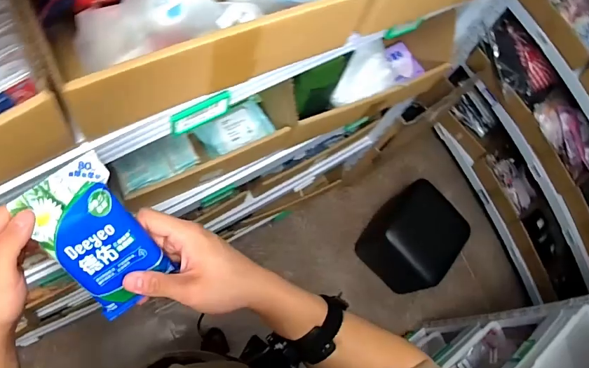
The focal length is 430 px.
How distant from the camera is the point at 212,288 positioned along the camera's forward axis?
355 mm

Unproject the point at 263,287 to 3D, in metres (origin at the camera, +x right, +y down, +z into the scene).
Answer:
(-0.025, 0.091, 0.378)

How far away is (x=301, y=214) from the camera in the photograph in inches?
68.66

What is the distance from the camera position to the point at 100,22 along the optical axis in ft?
1.11

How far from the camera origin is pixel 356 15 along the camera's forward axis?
1.406 feet

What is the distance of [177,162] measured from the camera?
71.0cm

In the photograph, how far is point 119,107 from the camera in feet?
1.26

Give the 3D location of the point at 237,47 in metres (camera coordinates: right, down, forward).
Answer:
(-0.045, -0.118, 0.360)

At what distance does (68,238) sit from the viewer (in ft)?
0.98

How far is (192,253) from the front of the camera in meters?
0.36

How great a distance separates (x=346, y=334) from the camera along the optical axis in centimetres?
41.4

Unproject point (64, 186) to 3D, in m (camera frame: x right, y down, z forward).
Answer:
(-0.173, 0.002, 0.295)
